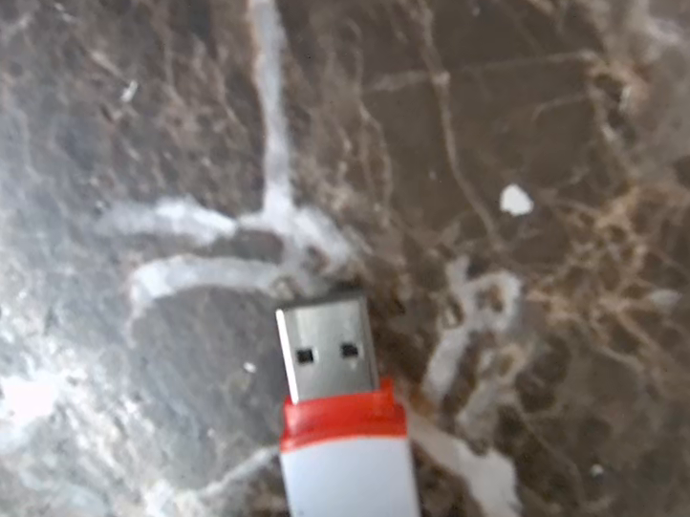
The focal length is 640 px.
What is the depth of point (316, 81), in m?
0.084
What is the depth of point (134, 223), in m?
0.089
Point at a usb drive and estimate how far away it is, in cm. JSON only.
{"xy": [348, 463], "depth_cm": 8.6}
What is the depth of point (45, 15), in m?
0.085
